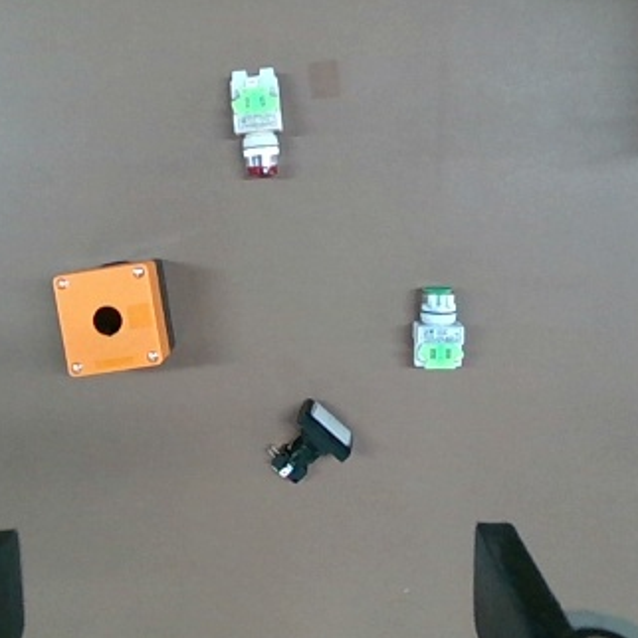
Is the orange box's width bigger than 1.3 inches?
yes

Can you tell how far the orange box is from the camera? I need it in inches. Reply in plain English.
Roughly 22.4 inches from the viewpoint.

